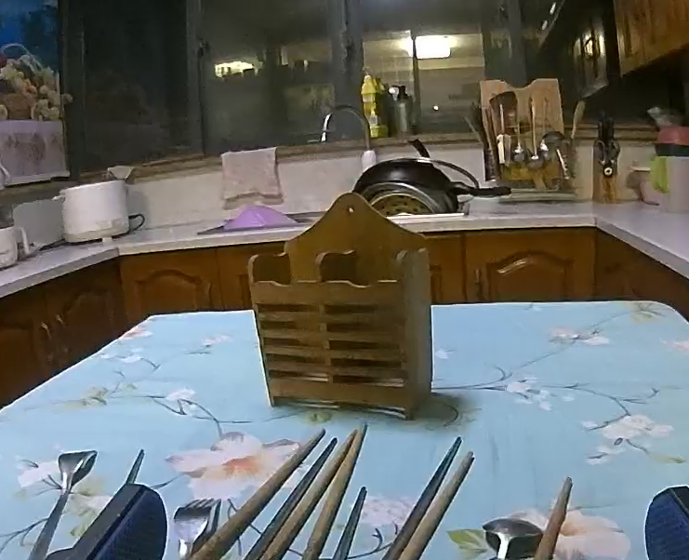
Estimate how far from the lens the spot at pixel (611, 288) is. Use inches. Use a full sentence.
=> Along the camera's viewing axis, the spot at pixel (611, 288) is 50in out.
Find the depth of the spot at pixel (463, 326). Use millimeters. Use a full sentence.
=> In camera coordinates, the spot at pixel (463, 326) has a depth of 696mm.
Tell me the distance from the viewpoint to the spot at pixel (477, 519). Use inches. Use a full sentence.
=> The depth of the spot at pixel (477, 519) is 12in.
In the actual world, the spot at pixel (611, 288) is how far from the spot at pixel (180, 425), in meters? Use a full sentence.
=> Going straight from the spot at pixel (611, 288) to the spot at pixel (180, 425) covers 1.11m.
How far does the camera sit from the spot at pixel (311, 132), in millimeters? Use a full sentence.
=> The distance from the camera to the spot at pixel (311, 132) is 2218mm.
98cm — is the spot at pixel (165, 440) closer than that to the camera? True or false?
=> True.
